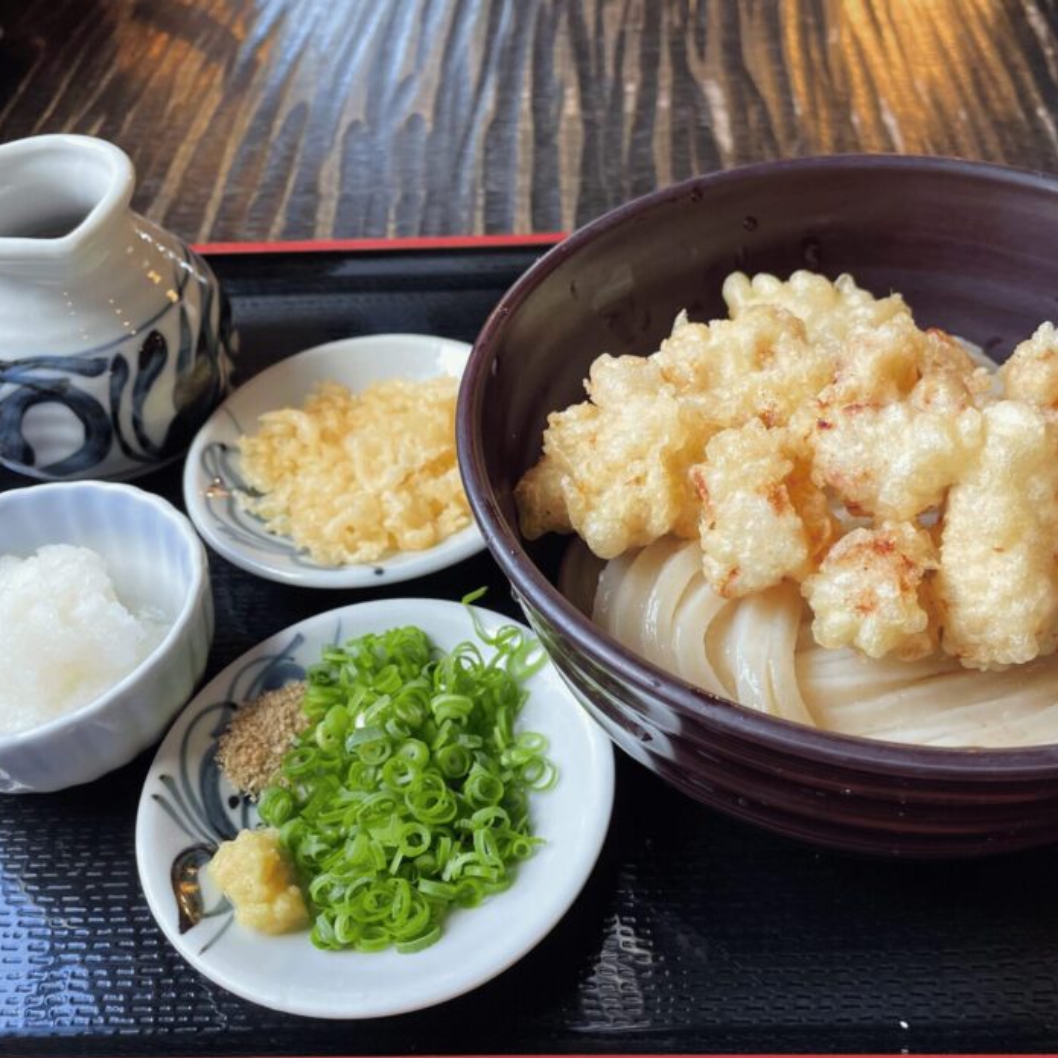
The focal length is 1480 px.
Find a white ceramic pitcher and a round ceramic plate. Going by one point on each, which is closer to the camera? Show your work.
White ceramic pitcher: at (70, 314), depth: about 40.6 cm
Round ceramic plate: at (294, 959), depth: about 30.5 cm
Comparison: 30.5 < 40.6
Closer to the camera: round ceramic plate
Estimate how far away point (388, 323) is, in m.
0.466
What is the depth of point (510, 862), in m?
0.321
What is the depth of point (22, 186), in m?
0.416
